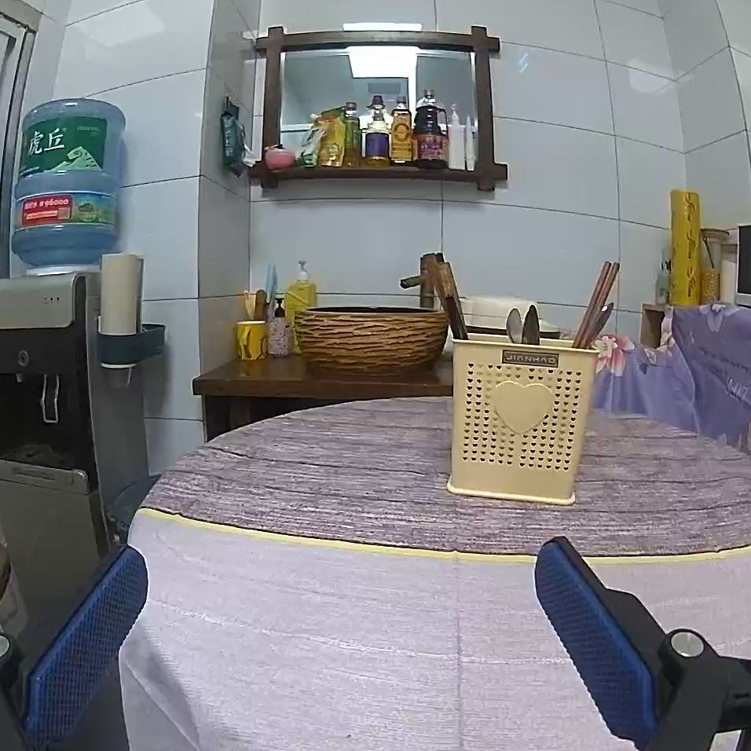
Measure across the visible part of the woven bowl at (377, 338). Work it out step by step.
Physical size ~ 14.1 cm
Edges: (370, 371), (371, 307)
Size in pixels = sqrt((371 - 370)**2 + (371 - 307)**2) = 64 px
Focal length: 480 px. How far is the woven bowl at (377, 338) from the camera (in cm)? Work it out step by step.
Distance from the camera = focal length * physical size / size in pixels = 480 * 14.1 / 64 = 105.8 cm
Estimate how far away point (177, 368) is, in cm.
112.8
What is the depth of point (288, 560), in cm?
35.5
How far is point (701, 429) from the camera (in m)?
0.963
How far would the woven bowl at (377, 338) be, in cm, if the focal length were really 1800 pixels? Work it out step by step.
Distance from the camera = focal length * physical size / size in pixels = 1800 * 14.1 / 64 = 396.6 cm
